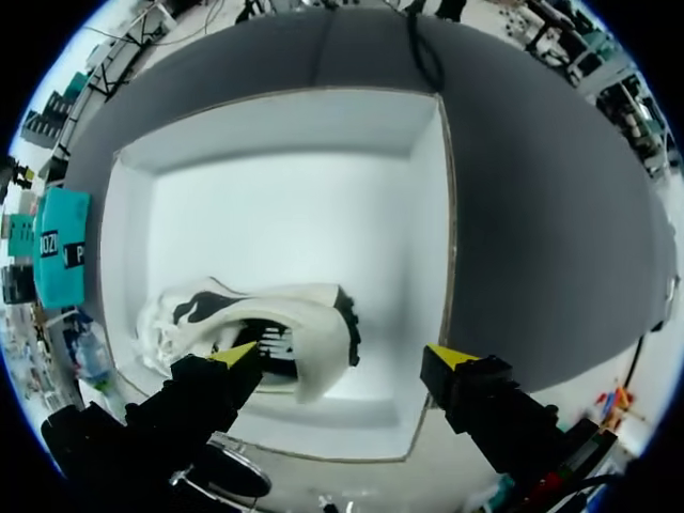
From the lens, the spot at [296, 286] is about 23 centimetres away.
The distance from the camera to the spot at [154, 309] comes out to 19 centimetres.
The z-distance from the camera to the spot at [292, 160] is 23 centimetres.
The distance between the lens and the spot at [333, 223] is 23 centimetres.
The vector from the spot at [354, 370] to the spot at [333, 223] has a length of 16 centimetres.
From the viewpoint of this photo, the spot at [354, 370] is 23 centimetres away.
